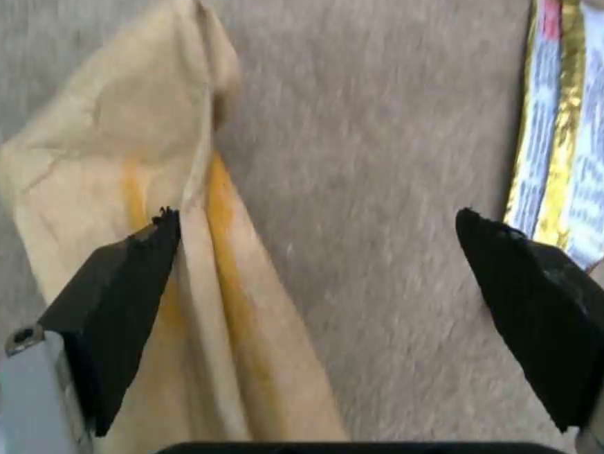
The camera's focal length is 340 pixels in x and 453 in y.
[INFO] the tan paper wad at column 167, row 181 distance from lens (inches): 5.3
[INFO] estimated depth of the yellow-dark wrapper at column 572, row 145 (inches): 8.2
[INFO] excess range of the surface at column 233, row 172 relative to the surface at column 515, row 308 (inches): 2.6
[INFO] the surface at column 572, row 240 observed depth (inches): 7.8
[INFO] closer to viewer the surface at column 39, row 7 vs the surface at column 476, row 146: surface at column 39, row 7
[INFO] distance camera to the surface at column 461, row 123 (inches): 8.4
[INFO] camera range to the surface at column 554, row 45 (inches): 9.2
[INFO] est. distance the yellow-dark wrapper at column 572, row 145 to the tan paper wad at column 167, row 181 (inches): 9.1
